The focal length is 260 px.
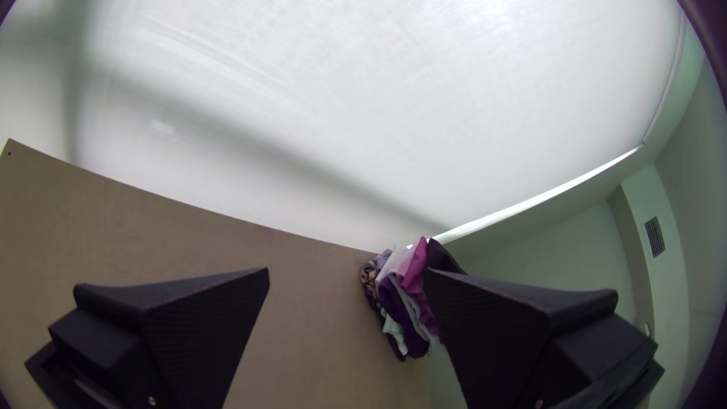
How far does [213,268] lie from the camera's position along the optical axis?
0.410 metres

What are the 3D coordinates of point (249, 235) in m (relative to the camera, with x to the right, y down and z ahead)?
(-0.191, 0.053, 0.496)

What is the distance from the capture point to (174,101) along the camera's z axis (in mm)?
314

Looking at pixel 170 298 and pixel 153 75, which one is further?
pixel 153 75

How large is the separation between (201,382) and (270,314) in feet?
1.451

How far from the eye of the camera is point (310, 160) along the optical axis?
51.9 centimetres

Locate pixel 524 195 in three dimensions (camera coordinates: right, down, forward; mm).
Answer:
(715, -54, 865)

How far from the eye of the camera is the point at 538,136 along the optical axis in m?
0.506

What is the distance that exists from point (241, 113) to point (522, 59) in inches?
18.66

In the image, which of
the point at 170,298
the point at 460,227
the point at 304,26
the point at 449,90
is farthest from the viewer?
the point at 460,227

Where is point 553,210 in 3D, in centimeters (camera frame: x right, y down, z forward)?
(112.0, 0.4, 107.9)

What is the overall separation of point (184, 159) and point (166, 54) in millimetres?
237

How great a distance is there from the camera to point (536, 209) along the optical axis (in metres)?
0.984

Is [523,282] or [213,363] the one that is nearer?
[213,363]

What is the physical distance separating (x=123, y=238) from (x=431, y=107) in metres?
0.556

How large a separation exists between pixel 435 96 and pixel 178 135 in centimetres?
45.0

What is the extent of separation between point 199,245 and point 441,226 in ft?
2.973

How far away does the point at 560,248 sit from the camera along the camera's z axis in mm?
1417

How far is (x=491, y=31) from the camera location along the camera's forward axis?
26.5 cm

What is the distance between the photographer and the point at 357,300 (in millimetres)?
664

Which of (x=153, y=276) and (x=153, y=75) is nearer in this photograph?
(x=153, y=75)

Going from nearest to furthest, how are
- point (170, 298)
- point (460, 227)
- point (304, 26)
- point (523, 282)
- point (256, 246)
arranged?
point (170, 298)
point (304, 26)
point (256, 246)
point (460, 227)
point (523, 282)

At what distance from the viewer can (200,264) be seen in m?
0.392
